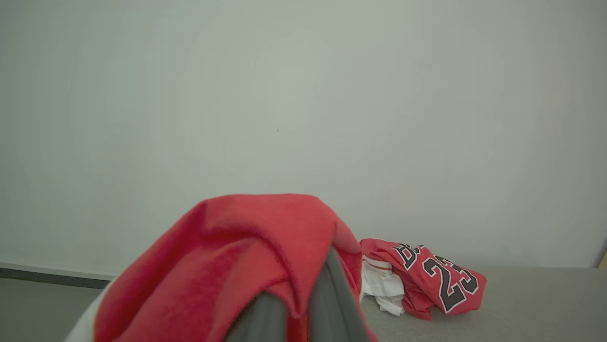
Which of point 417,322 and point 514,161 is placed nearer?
point 417,322

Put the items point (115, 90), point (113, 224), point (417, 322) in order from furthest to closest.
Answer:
point (113, 224) > point (115, 90) > point (417, 322)

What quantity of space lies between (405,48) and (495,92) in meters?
0.321

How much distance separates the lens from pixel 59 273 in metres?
0.725

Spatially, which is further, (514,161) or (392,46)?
(514,161)

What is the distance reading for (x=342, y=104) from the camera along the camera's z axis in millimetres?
655

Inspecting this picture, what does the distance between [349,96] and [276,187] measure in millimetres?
338

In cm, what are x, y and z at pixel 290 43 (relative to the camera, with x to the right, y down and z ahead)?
(-3.1, -38.3, 60.1)

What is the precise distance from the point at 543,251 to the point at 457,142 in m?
0.632

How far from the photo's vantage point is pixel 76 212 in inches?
26.87

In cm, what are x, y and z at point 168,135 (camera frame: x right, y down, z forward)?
(-37.8, -15.3, 64.3)

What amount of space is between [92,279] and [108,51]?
27.86 inches

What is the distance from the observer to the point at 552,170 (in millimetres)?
761

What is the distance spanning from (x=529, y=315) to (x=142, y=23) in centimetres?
102.7

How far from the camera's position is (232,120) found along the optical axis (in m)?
0.646

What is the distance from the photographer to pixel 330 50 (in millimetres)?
612

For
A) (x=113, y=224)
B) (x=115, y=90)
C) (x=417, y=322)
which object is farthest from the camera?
(x=113, y=224)

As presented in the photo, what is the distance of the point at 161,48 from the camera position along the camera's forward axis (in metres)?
0.581

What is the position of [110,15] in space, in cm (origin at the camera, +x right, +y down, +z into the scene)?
(-48.5, -43.9, 54.9)

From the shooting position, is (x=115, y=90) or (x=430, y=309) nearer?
(x=430, y=309)

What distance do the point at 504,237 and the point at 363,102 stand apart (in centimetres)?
73.8

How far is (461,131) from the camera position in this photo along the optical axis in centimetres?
70.1

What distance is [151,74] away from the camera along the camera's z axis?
23.50 inches
